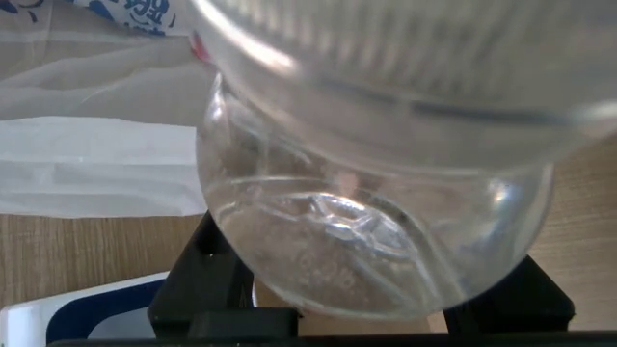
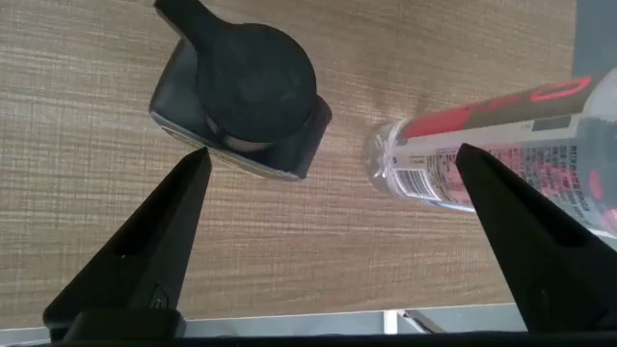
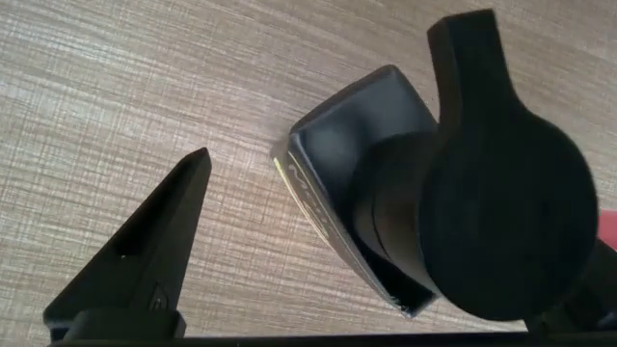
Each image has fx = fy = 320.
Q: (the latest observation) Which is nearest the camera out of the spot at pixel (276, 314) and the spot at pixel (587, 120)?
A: the spot at pixel (276, 314)
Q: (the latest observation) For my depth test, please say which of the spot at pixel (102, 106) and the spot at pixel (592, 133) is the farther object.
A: the spot at pixel (592, 133)
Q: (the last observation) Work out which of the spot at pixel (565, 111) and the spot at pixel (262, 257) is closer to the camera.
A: the spot at pixel (262, 257)
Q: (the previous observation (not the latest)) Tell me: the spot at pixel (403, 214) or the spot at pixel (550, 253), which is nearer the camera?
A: the spot at pixel (550, 253)
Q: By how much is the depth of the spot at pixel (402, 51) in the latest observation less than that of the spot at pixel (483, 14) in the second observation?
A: 7.5 cm
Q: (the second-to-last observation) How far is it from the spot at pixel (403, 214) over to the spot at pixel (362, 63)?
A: 12.1 cm
